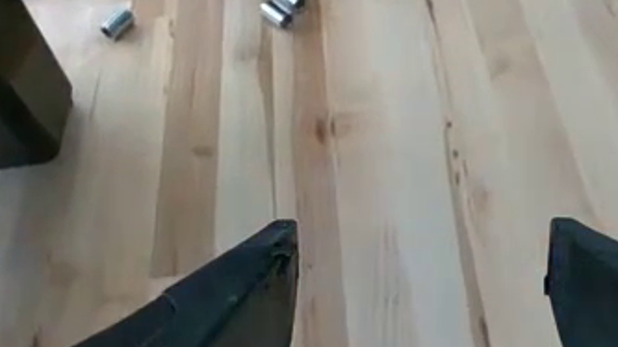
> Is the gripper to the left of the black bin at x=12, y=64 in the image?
No
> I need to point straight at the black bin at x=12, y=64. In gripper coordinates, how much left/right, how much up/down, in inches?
Left: 9.5 inches; down: 1.1 inches
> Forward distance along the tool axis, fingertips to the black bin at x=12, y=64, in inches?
Approx. 10.8 inches
